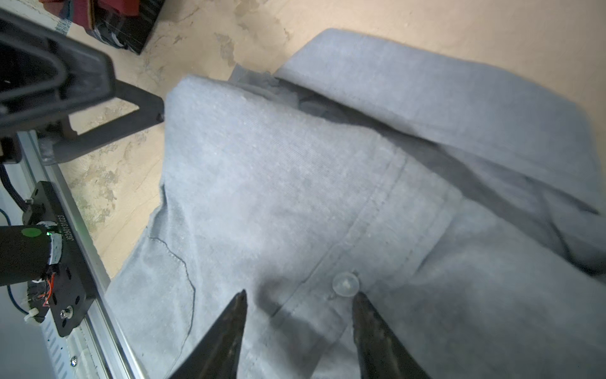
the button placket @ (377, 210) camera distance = 3.6 in
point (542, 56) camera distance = 4.1 in
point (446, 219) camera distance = 3.4 in
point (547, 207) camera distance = 3.5 in
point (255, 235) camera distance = 4.3 in
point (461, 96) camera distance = 4.1 in
